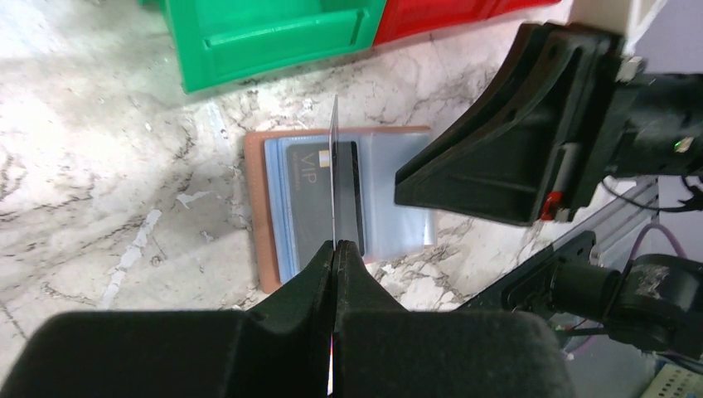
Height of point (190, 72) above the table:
3.8 cm
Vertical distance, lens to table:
22.8 cm
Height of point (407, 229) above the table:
2.0 cm
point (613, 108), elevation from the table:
15.4 cm
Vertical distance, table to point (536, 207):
11.8 cm
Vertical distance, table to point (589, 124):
14.2 cm
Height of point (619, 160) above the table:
14.7 cm
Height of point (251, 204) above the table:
0.0 cm
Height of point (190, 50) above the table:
4.8 cm
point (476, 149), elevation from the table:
9.8 cm
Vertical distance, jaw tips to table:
10.1 cm
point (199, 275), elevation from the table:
0.0 cm
